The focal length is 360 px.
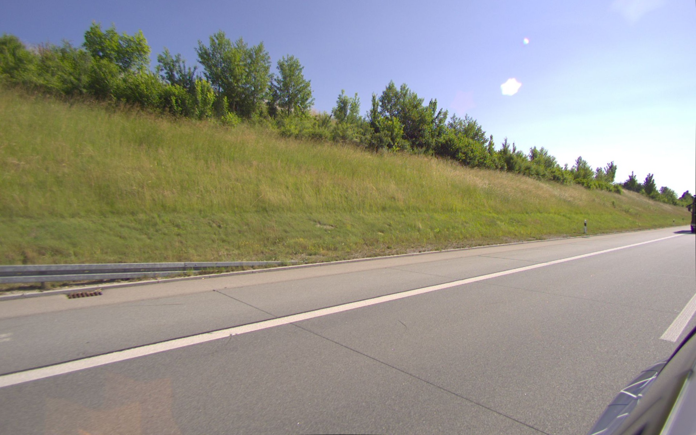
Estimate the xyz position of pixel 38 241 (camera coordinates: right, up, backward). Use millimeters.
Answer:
(-7066, -621, -8345)

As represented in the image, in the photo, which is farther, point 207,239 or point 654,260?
point 654,260

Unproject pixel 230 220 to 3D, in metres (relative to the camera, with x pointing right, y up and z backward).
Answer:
(-3.80, -0.24, -12.14)

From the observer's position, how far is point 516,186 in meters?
33.5

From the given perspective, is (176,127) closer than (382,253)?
No

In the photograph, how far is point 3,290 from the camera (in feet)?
21.0

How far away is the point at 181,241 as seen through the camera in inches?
400

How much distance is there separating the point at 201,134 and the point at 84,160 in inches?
223

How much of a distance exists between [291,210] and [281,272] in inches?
221

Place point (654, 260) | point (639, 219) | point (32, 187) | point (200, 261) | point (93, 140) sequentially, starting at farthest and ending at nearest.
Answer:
point (639, 219) → point (93, 140) → point (654, 260) → point (32, 187) → point (200, 261)

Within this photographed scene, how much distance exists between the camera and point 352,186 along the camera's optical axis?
64.2 feet

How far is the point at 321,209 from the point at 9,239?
394 inches

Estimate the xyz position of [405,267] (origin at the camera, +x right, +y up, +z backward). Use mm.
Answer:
(1766, -1467, -10159)

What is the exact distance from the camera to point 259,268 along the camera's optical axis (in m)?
9.42

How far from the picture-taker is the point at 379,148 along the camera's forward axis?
1121 inches

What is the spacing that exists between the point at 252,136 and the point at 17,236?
38.5 feet

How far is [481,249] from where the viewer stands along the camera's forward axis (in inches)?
619

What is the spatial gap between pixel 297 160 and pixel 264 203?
649cm

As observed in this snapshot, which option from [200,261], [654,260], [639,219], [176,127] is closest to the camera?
[200,261]

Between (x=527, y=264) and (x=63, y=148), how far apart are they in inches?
606

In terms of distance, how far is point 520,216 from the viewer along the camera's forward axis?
2676 centimetres

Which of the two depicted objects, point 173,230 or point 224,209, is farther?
point 224,209

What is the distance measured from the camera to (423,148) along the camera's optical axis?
110 ft
